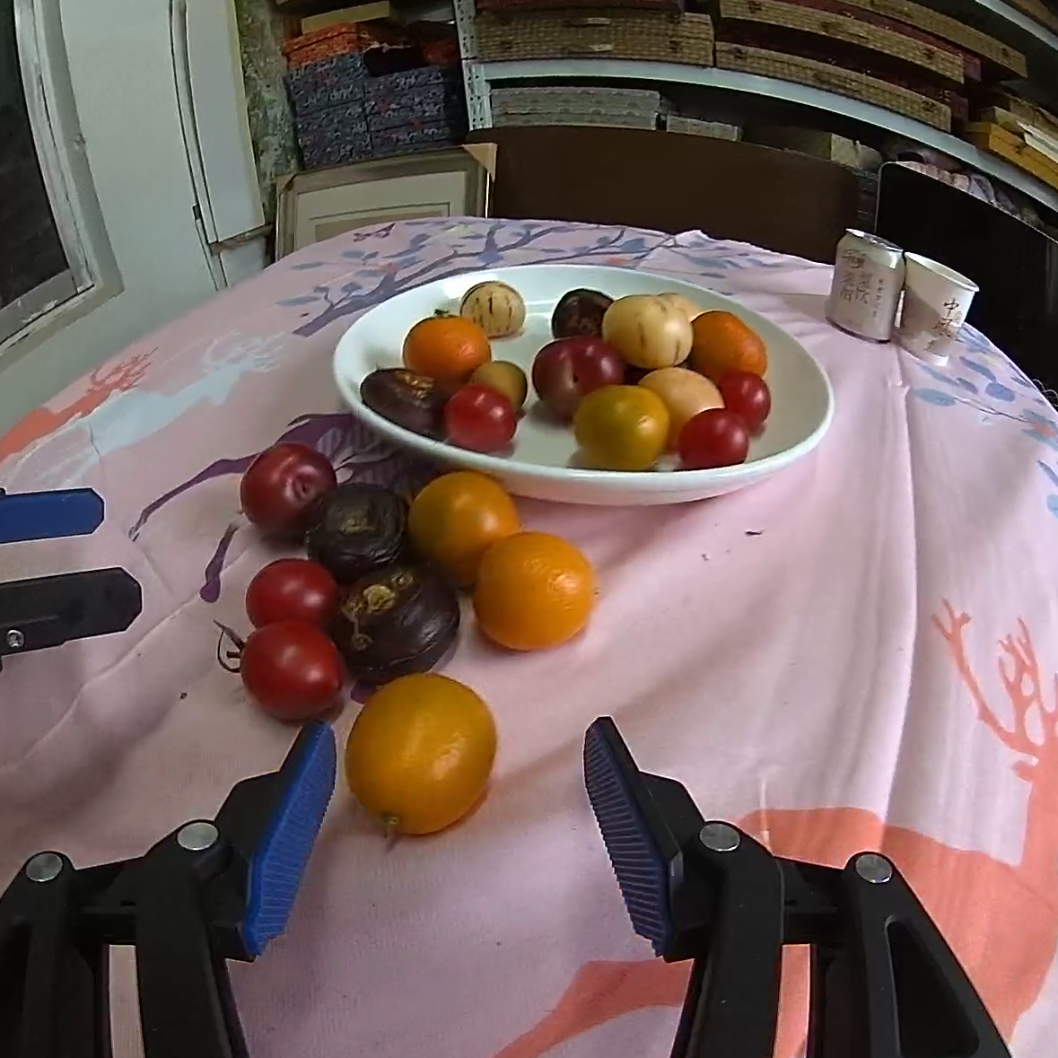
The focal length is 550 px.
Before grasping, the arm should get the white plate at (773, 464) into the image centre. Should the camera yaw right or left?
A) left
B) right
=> B)
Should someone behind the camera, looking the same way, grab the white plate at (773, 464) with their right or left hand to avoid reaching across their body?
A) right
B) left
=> A)
